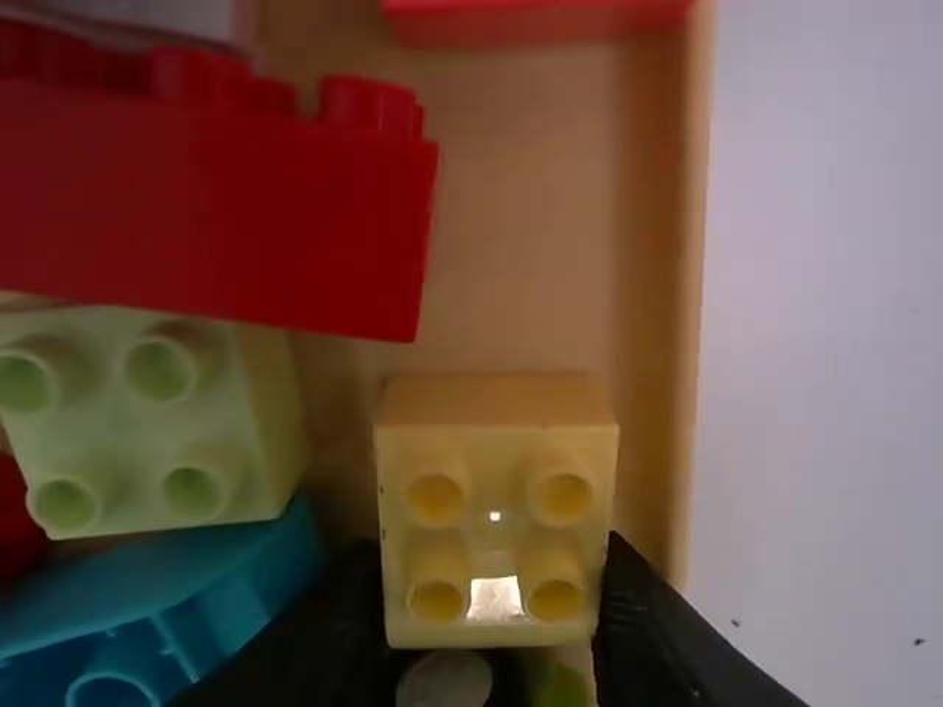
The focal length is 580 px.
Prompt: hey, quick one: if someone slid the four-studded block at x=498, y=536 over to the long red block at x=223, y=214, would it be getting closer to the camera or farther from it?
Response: closer

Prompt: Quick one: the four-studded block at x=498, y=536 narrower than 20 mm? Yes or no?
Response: no

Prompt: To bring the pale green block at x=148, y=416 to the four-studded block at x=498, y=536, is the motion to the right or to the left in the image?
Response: right

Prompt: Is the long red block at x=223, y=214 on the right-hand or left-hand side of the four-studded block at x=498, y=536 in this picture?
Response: left

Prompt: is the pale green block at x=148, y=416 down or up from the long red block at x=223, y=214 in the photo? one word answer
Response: down

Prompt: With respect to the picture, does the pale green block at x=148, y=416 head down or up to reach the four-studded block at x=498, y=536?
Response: down

